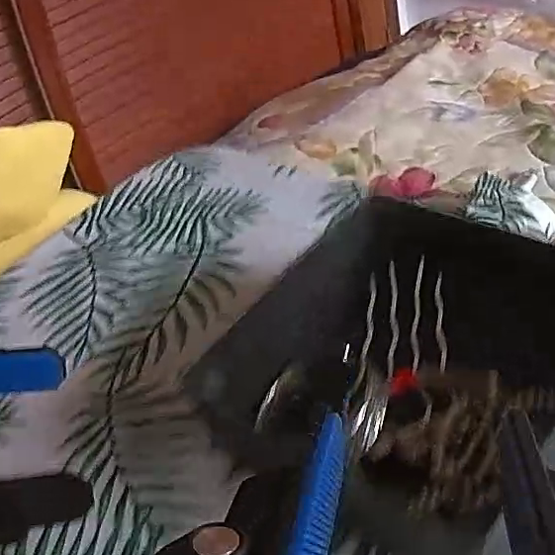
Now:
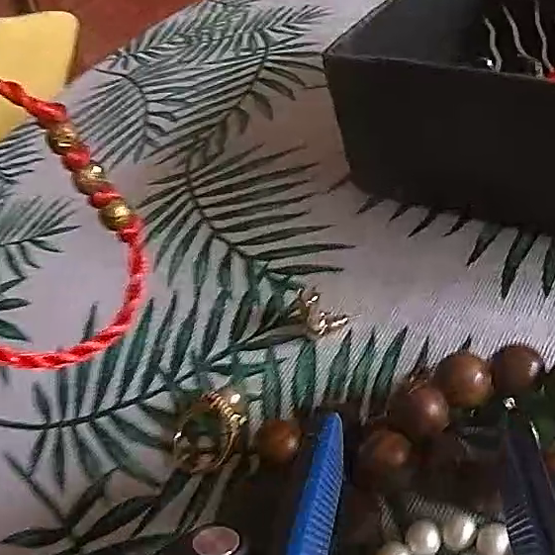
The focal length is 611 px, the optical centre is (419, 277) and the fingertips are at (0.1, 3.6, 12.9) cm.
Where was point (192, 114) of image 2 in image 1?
[126, 321]
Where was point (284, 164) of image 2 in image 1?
[180, 408]
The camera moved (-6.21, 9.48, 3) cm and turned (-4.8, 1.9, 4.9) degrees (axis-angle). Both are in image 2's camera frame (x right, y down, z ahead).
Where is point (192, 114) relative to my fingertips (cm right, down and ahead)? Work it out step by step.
Same point in image 1: (126, 321)
Lens distortion: too large to triangulate
Depth: about 28.2 cm
Right of the camera: about -11.3 cm
Down from the camera: about -8.2 cm
From the fingertips = (right, down, depth) - fingertips = (-11.3, -8.2, 28.2) - (0.1, 3.6, 12.9) = (-11.4, -11.8, 15.3) cm
Between the fingers? no
